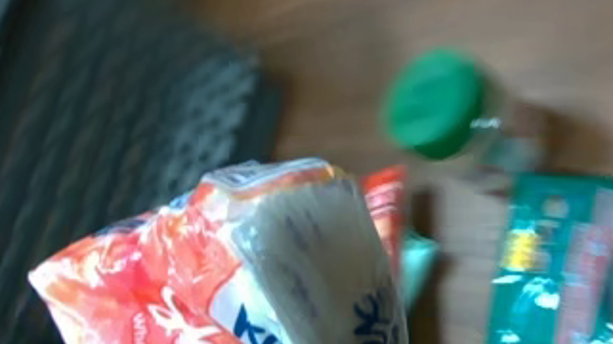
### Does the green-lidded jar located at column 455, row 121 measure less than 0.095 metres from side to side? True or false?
true

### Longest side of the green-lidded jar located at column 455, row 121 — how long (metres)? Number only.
0.102

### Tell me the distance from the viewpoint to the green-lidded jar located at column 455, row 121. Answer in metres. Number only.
0.343

